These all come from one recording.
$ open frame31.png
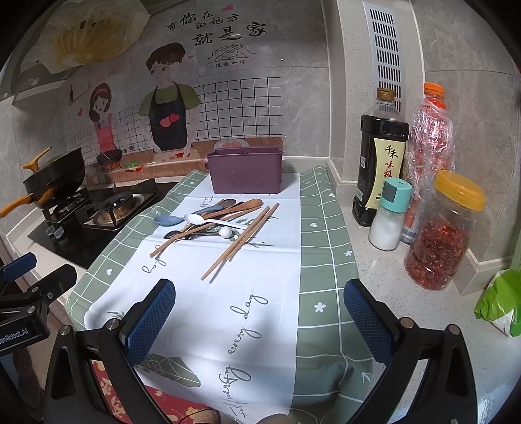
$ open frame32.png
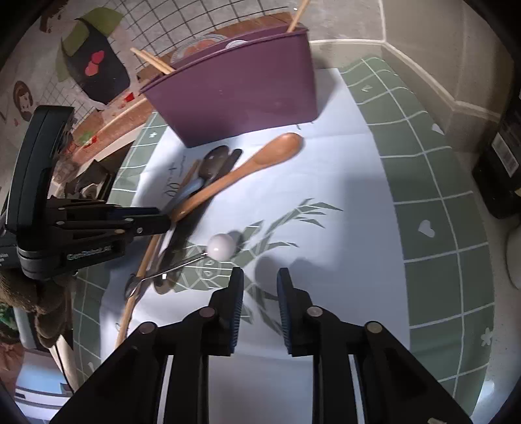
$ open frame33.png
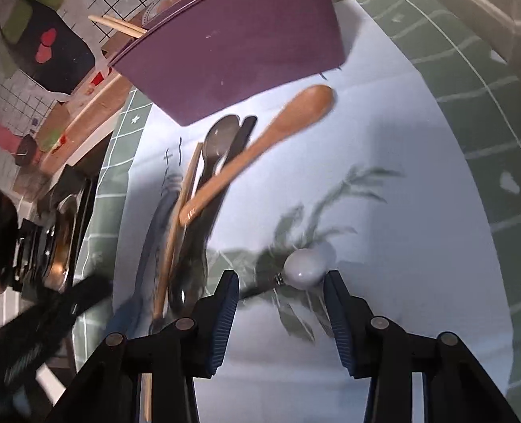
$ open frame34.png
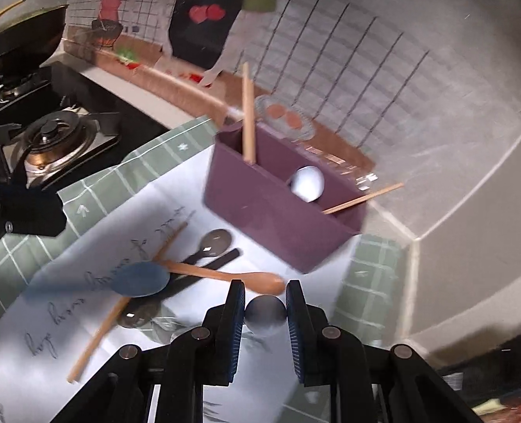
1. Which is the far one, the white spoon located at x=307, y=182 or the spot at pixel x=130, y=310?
Of the white spoon located at x=307, y=182 and the spot at pixel x=130, y=310, the camera is farther from the white spoon located at x=307, y=182.
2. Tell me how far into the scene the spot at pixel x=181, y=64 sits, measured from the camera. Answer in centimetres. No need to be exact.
The picture puts the spot at pixel x=181, y=64 at a depth of 40 centimetres.
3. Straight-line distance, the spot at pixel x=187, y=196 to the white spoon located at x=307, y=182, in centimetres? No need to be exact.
Taking depth into account, the spot at pixel x=187, y=196 and the white spoon located at x=307, y=182 are 16 centimetres apart.
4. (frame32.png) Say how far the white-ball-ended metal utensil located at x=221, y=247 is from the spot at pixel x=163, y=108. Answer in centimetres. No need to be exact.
Between the white-ball-ended metal utensil located at x=221, y=247 and the spot at pixel x=163, y=108, the distance is 17 centimetres.
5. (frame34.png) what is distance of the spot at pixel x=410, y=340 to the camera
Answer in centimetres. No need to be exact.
Measured from the camera, the spot at pixel x=410, y=340 is 22 centimetres away.
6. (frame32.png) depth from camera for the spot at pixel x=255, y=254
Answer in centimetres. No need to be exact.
Relative to the camera, the spot at pixel x=255, y=254 sits at a depth of 15 centimetres.
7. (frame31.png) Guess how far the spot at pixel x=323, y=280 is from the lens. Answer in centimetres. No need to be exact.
The distance from the camera to the spot at pixel x=323, y=280 comes out to 25 centimetres.
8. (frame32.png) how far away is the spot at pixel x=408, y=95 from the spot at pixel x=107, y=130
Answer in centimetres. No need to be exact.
In the real scene, the spot at pixel x=107, y=130 and the spot at pixel x=408, y=95 are separated by 63 centimetres, point to point.
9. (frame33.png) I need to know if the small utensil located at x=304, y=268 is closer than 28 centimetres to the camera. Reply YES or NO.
YES
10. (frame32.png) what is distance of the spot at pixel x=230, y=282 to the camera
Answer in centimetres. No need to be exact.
From the lens, the spot at pixel x=230, y=282 is about 10 centimetres away.
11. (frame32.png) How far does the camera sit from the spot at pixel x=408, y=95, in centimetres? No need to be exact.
Along the camera's viewing axis, the spot at pixel x=408, y=95 is 15 centimetres out.
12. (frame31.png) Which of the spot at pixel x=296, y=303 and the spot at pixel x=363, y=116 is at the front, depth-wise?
When the spot at pixel x=296, y=303 and the spot at pixel x=363, y=116 are compared by distance to the camera, the closer is the spot at pixel x=296, y=303.
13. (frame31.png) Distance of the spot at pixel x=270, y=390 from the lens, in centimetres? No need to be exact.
The scene depth at the spot at pixel x=270, y=390 is 14 centimetres.
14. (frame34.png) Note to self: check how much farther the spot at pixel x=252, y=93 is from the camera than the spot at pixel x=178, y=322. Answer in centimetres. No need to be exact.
The distance from the camera to the spot at pixel x=252, y=93 exceeds that to the spot at pixel x=178, y=322 by 7 centimetres.
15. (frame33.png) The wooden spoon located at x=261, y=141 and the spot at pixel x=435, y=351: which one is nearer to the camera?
The wooden spoon located at x=261, y=141 and the spot at pixel x=435, y=351 differ in depth, and the closer of them is the spot at pixel x=435, y=351.
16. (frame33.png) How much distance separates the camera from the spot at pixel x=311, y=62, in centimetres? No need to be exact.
The spot at pixel x=311, y=62 has a depth from the camera of 17 centimetres.
